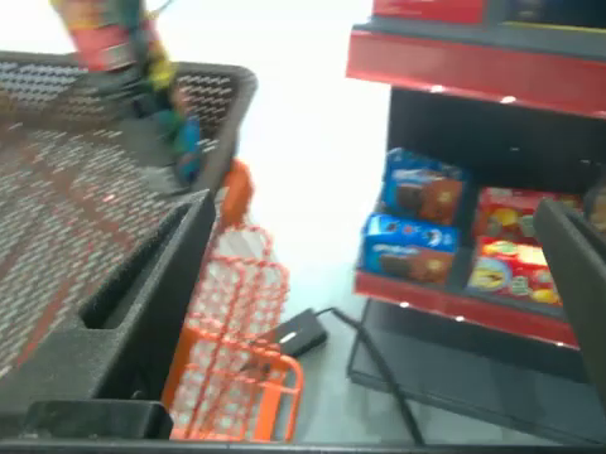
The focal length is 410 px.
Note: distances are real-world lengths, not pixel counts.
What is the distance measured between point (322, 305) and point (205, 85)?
73.6 cm

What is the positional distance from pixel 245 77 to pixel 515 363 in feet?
2.782

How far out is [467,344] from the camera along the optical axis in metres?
0.920

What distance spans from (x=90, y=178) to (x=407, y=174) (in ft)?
1.412

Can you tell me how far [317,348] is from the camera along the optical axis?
39.15 inches

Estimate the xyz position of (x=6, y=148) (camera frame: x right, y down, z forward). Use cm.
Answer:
(-30.9, -8.3, 46.4)

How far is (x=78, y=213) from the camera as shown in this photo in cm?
40.5

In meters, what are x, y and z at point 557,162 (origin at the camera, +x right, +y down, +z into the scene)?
(0.376, -0.096, 0.576)

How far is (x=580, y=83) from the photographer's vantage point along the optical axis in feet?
0.972

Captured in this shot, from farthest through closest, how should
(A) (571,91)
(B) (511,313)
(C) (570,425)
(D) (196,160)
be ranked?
(C) (570,425) > (B) (511,313) > (D) (196,160) > (A) (571,91)

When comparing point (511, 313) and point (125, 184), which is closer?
point (125, 184)

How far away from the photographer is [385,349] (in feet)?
3.064

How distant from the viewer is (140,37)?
1.003 ft

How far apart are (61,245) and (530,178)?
62.3cm

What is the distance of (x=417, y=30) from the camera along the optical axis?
0.319 meters

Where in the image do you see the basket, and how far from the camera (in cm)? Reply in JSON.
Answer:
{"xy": [51, 201], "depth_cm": 41.6}

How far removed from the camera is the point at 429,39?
0.315 metres
